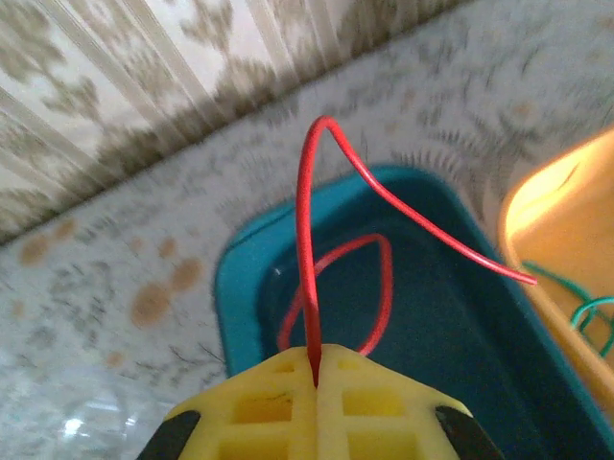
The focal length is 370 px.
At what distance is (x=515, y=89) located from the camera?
1.053 feet

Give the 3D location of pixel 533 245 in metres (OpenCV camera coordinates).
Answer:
(0.155, 0.011, 0.257)

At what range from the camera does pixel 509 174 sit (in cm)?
28.9

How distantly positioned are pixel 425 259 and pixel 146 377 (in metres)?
0.239

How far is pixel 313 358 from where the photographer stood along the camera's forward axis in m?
0.083

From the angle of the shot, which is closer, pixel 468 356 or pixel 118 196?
pixel 468 356

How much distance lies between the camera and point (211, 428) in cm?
5.9

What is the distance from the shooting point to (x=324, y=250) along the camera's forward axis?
29.7 centimetres

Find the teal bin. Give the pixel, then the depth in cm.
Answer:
[230,278], 25.1 cm

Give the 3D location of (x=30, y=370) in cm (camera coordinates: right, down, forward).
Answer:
(-25.3, 12.6, 33.4)

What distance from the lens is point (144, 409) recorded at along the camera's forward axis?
28.7 cm

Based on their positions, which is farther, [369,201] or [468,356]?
[369,201]

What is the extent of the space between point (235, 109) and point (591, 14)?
1.139 ft

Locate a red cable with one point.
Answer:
(305, 240)

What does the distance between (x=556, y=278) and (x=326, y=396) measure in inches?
9.30

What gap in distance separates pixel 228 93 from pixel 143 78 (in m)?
0.082

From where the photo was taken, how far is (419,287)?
0.871 ft

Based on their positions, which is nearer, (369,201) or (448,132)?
(369,201)

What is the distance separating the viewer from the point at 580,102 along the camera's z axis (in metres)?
0.299
